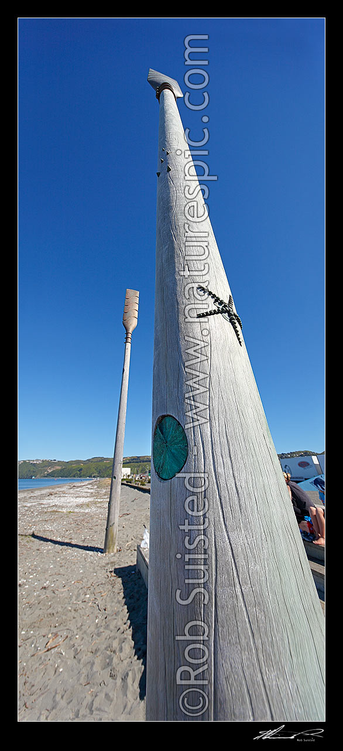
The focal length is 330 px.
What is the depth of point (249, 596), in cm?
192.4
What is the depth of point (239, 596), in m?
1.924
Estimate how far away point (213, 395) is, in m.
2.186
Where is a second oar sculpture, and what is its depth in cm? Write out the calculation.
Pixel: (218, 489)
Opposite edges: (160, 74), (245, 719)
Apparent span = sqrt((245 - 160)**2 + (719 - 74)**2) = 651 px
Actual span ~ 400.0 cm
Distance = focal length * actual span / apparent span = 330 * 400.0 / 651 = 202.8 cm
